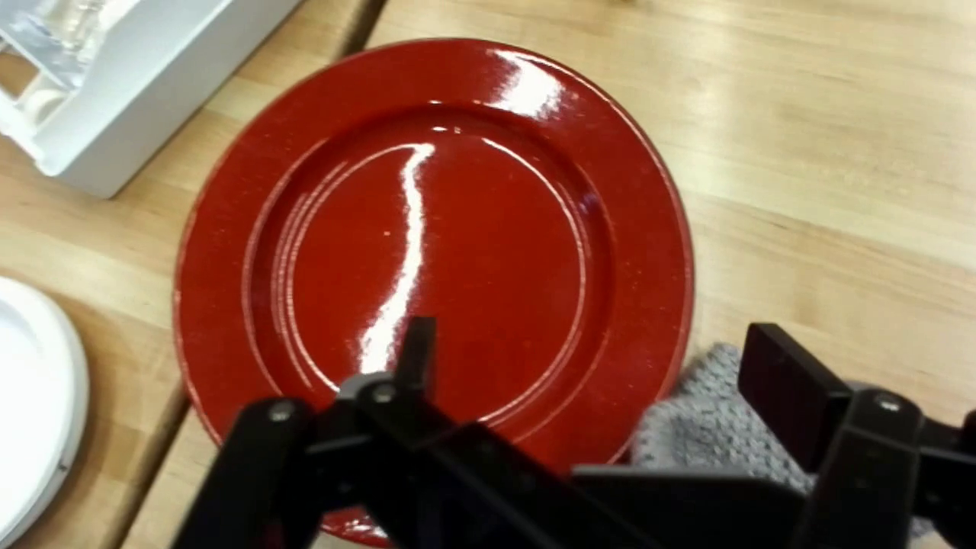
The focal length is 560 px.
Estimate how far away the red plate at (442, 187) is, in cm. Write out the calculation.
Real span ≈ 25.8 cm
Edges: (188, 227), (691, 271)
Span in pixels = √((691 − 188)² + (271 − 227)²) = 505 px
Distance = focal length × real span ÷ span in pixels = 560 × 25.8 ÷ 505 = 28.6 cm
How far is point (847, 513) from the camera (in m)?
0.076
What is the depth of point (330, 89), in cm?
31.5
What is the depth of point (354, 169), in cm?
31.8
